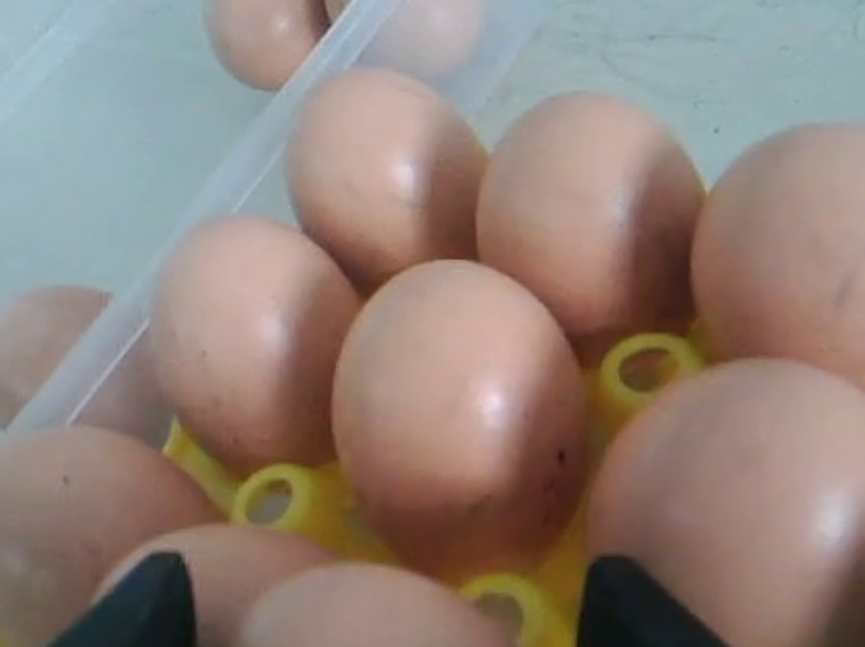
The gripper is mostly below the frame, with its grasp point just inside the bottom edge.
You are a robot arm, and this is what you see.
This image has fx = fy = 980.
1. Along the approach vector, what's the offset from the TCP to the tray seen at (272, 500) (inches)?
1.9 in.
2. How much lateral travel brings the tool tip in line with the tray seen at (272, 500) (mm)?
20 mm to the left.
